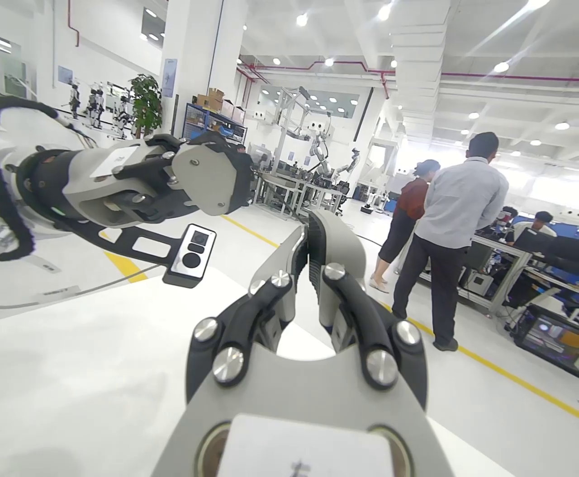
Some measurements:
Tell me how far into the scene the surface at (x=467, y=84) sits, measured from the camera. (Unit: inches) 184 inches
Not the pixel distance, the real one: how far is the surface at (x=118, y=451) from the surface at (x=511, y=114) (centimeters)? 747 centimeters
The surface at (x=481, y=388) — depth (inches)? 58 inches
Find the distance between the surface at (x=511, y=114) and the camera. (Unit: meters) 4.82 meters
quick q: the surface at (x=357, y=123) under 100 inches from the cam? nope
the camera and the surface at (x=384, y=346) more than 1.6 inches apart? yep
